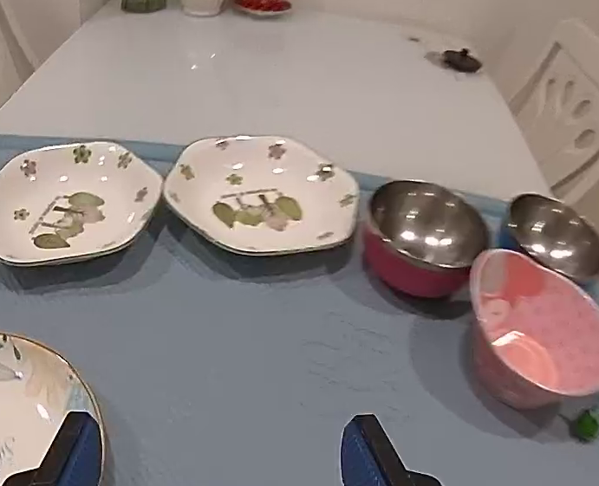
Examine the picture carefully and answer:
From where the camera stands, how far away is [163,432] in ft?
1.114

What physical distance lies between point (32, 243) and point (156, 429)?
0.715 feet

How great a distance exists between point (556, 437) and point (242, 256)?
31.3 centimetres

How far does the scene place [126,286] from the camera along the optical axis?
42.8cm

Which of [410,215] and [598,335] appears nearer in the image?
[598,335]

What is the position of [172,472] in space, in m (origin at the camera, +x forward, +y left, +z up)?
(0.320, 0.081, -0.151)

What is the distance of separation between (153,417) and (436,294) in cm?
24.8

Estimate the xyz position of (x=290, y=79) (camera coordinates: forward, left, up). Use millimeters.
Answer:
(765, 8, 242)

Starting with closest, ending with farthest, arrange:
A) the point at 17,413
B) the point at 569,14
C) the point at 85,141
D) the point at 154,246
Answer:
the point at 17,413 < the point at 154,246 < the point at 85,141 < the point at 569,14

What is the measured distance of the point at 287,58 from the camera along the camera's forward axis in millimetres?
822

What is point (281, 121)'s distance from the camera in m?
0.670

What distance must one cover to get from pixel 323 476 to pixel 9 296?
0.293m

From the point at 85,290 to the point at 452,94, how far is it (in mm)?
650

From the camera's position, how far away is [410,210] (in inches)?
19.19

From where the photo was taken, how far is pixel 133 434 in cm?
33.5

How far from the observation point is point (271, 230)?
496mm

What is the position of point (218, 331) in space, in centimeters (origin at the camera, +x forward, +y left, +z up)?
(41.0, 6.3, -6.9)

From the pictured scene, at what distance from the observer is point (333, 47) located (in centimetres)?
88.7

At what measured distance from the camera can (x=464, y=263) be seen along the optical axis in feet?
1.471

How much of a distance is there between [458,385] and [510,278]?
102 mm

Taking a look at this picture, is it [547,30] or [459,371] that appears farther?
[547,30]

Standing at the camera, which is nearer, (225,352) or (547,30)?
(225,352)

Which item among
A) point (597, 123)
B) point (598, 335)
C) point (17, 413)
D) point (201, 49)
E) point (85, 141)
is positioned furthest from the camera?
point (201, 49)
